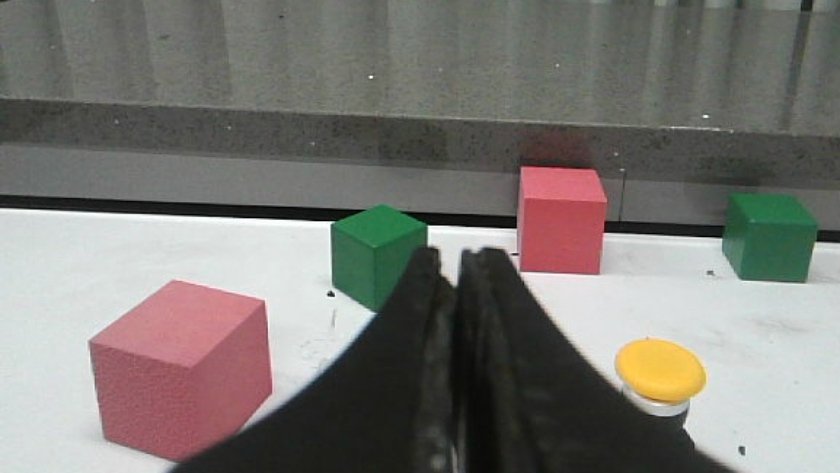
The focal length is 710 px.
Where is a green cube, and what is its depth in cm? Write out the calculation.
Location: (772, 233)
Edges: (766, 279), (773, 195)
Apparent span = √((773 − 766)² + (279 − 195)²) = 84 px
Actual span ≈ 6.3 cm
Depth = focal length × actual span ÷ apparent span = 710 × 6.3 ÷ 84 = 53.2 cm
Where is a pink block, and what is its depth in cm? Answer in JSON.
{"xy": [182, 366], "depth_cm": 32.6}
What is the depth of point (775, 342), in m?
0.459
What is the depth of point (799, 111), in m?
0.614
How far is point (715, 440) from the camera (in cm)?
37.6
